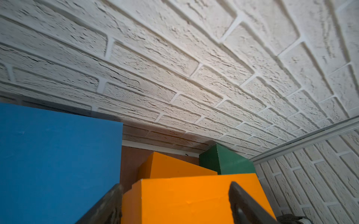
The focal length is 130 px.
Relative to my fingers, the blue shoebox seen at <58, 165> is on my left.
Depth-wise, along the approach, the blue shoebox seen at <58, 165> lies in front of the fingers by 4 in.
